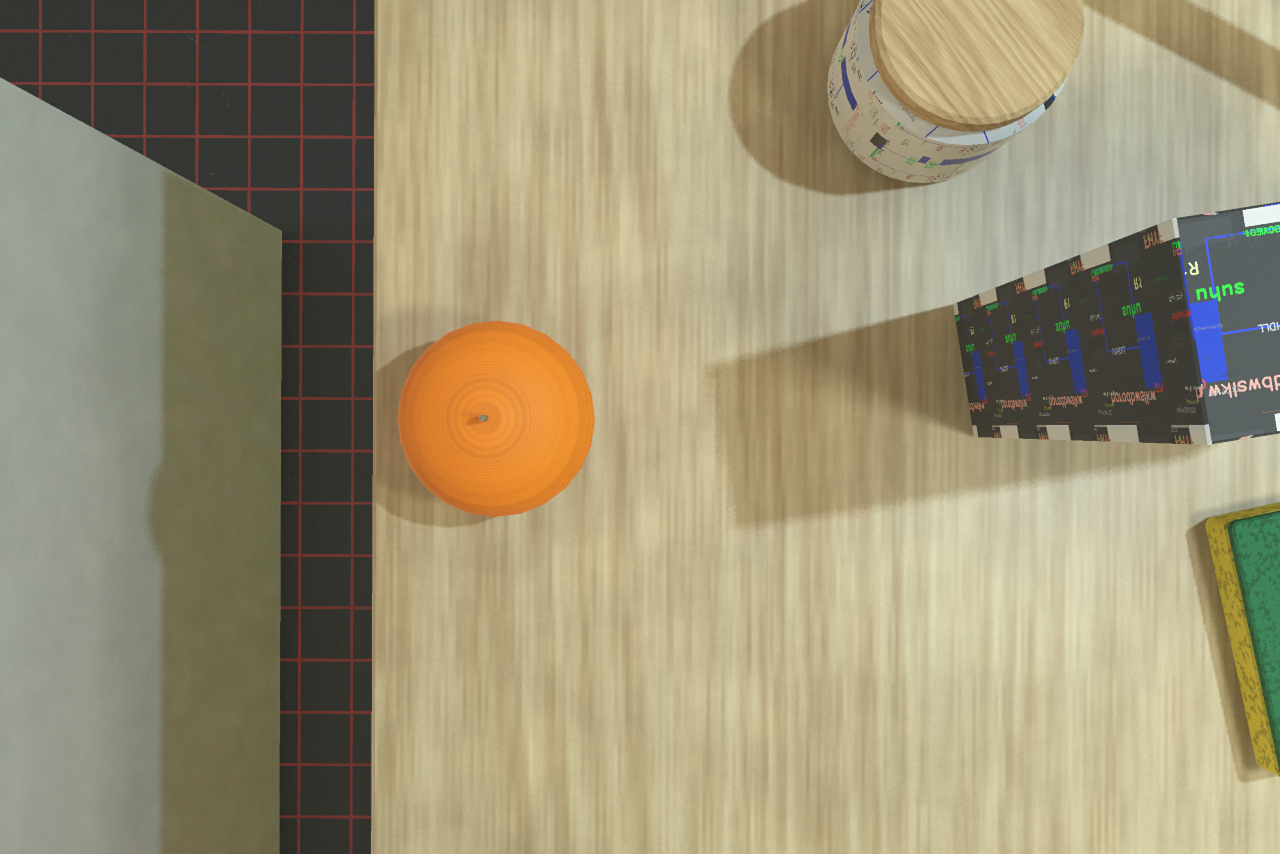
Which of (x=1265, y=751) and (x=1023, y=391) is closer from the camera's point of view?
(x=1023, y=391)

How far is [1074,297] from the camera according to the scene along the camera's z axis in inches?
15.36

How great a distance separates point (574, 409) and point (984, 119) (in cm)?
19.0

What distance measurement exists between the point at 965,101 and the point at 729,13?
0.142 meters

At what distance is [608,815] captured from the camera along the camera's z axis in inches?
21.07

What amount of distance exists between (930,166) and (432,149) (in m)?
0.219

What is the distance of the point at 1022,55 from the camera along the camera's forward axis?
1.435ft

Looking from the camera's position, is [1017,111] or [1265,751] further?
[1265,751]

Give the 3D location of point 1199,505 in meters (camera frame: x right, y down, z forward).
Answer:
(0.252, 0.035, 0.535)

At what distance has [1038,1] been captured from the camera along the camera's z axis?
43.7 centimetres

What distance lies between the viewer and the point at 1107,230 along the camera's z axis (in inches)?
21.06

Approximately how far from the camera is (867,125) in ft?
1.598

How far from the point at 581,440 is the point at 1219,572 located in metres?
0.292

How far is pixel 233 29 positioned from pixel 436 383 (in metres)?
0.964

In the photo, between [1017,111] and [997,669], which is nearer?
[1017,111]

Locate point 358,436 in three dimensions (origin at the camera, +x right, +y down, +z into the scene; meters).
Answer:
(-0.300, 0.010, 1.265)

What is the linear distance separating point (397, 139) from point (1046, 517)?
33.8 centimetres

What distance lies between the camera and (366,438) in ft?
4.152

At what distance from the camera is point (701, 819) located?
535 millimetres

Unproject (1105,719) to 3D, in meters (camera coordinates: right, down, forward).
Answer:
(0.210, 0.132, 0.535)

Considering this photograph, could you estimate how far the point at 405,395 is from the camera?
1.570 ft
